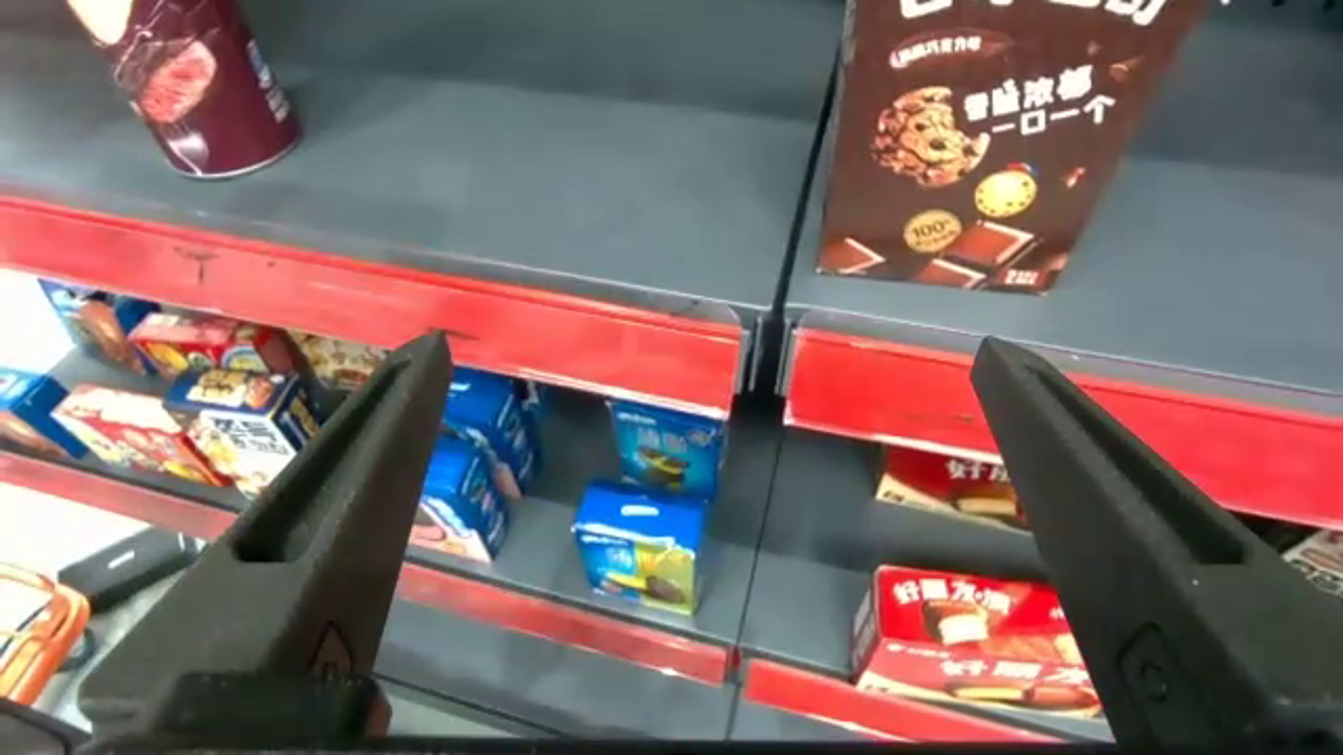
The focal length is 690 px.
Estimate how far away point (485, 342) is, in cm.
27.2
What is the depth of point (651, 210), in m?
0.29
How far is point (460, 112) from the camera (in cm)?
34.2
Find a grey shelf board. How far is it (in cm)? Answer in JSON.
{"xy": [1190, 305], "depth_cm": 25.1}
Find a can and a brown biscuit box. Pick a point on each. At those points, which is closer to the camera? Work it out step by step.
Can: pixel (194, 74), depth ~ 28.4 cm
Brown biscuit box: pixel (995, 87), depth ~ 19.4 cm
Depths: 19.4 < 28.4
Closer: brown biscuit box
